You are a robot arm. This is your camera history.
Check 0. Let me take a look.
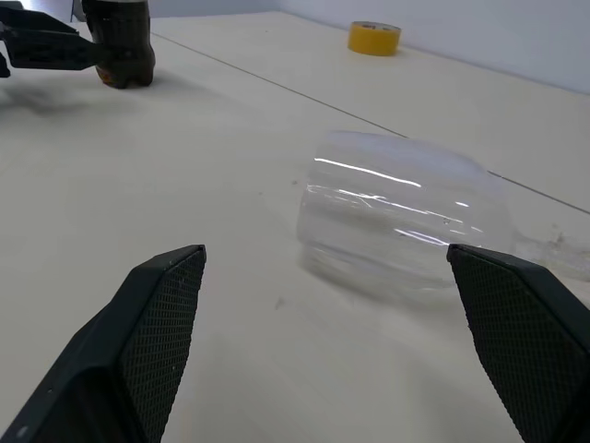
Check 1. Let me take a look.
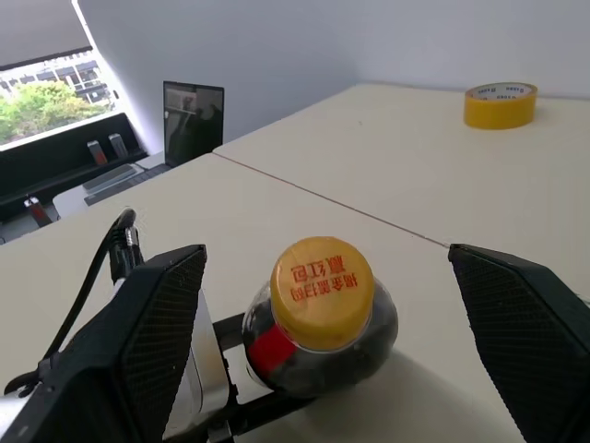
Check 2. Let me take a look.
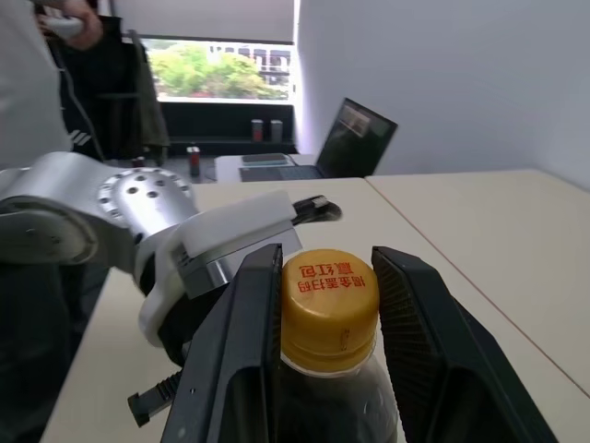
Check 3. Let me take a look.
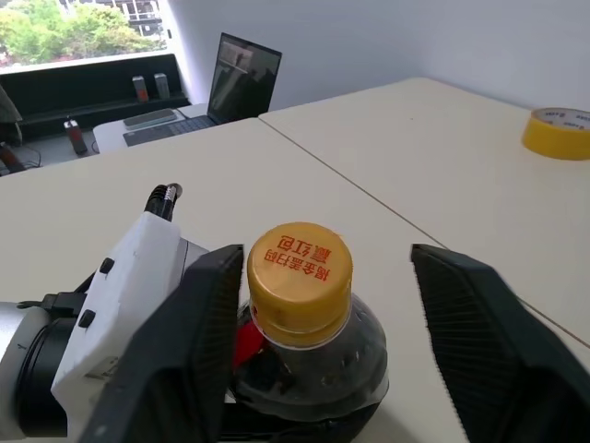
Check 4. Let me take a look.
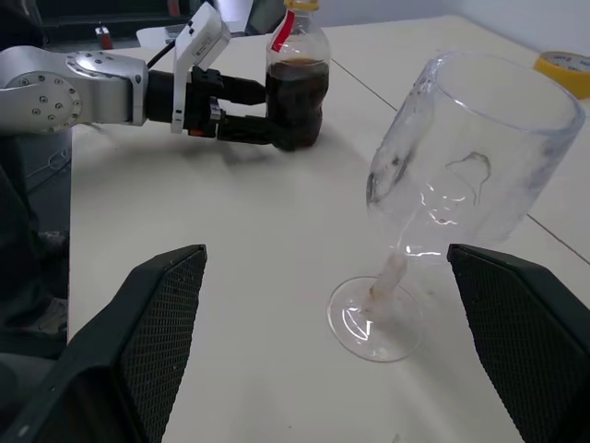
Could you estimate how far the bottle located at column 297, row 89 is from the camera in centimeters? 33.9 centimetres
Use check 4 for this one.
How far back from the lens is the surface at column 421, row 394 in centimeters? 21.6 centimetres
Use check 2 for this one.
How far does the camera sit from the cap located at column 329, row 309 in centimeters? 8.1 centimetres
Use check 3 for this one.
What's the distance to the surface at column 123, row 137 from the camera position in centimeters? 84.3 centimetres
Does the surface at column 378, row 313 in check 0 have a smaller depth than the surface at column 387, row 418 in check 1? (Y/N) Y
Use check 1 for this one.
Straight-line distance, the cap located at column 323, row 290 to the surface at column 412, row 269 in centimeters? 18.7 centimetres
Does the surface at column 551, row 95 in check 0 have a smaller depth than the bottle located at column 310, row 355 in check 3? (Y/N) N
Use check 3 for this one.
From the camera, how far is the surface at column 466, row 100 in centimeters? 60.5 centimetres
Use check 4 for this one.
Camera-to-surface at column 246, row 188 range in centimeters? 34.1 centimetres
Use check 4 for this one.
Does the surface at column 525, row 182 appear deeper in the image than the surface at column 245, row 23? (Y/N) N
